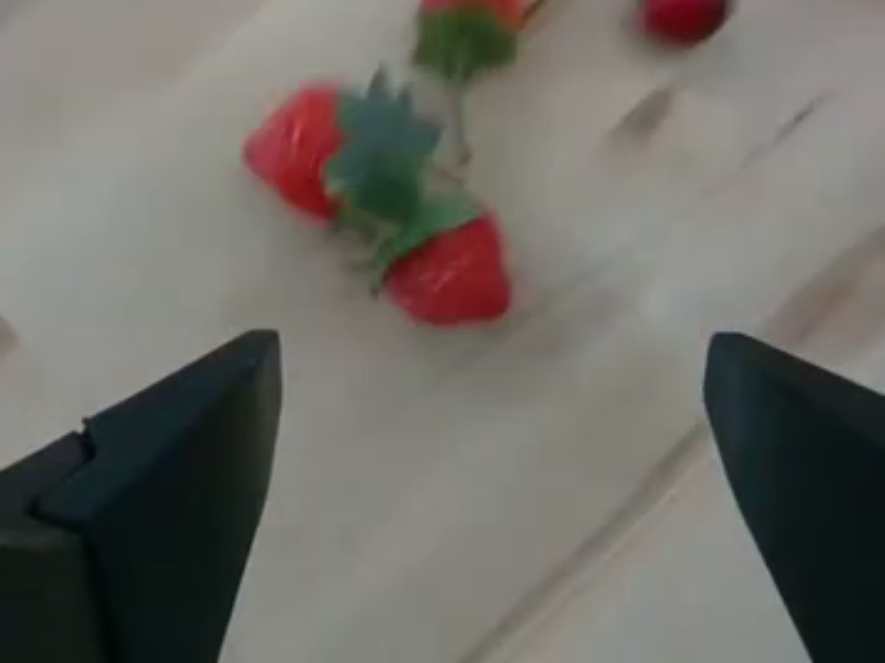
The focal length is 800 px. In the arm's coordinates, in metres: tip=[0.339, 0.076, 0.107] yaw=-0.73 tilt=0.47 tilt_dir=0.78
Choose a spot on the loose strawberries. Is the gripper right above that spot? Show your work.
Loose strawberries: at (381, 199)
Going straight down, the gripper lands at: (453, 347)
Gap right in the picture ≈ -0.018 m
Gap up in the picture ≈ 0.035 m
Picture right, in the arm's axes = (cos(yaw), sin(yaw)) = (cos(-0.73), sin(-0.73)) = (0.745, -0.667)
Picture up, in the arm's axes = (-sin(yaw), cos(yaw)) = (0.667, 0.745)
Move = gap right × picture right + gap up × picture up = -0.018 × (0.745, -0.667) + 0.035 × (0.667, 0.745) = (0.010, 0.038) m
New position = tip + move = (0.339, 0.076) + (0.010, 0.038) = (0.349, 0.114) m
Length of the move = √(0.010² + 0.038²) = 0.039 m
Lined up (within 0.02 m)? 0.039 ≥ 0.02, so no
